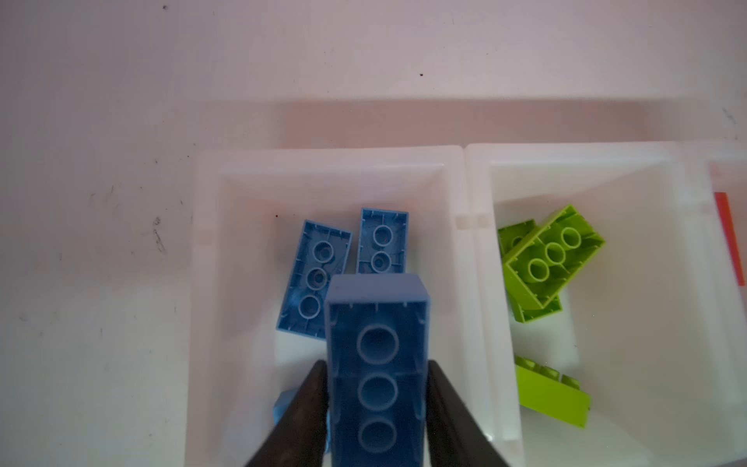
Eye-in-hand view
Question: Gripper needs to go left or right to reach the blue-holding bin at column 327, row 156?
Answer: Left.

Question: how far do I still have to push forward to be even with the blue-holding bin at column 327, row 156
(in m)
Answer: Roughly 0.060 meters.

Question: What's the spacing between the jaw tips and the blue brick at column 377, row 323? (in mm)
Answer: Roughly 29 millimeters.

